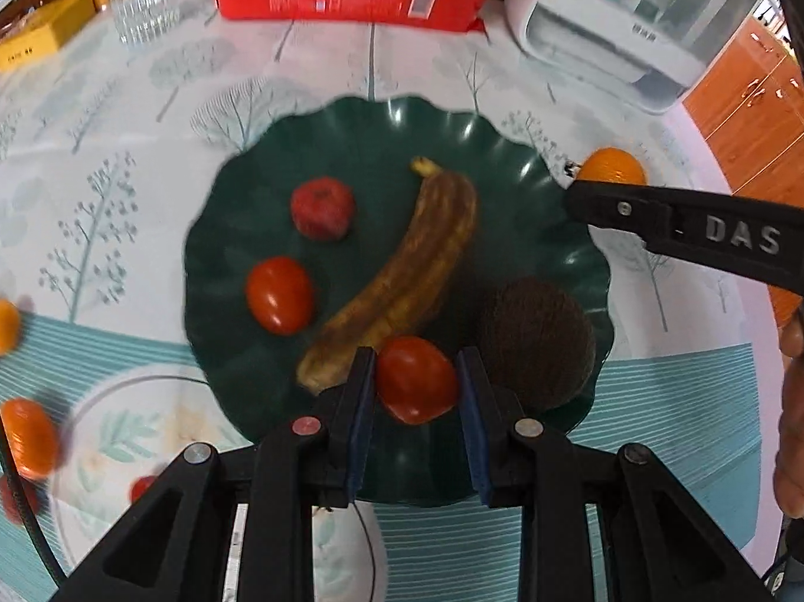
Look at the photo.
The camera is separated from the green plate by 0.224 meters.
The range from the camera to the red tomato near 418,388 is 0.108 meters.
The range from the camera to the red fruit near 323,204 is 0.178 meters.
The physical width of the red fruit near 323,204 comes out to 0.033 meters.
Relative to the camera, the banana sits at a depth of 0.156 meters.
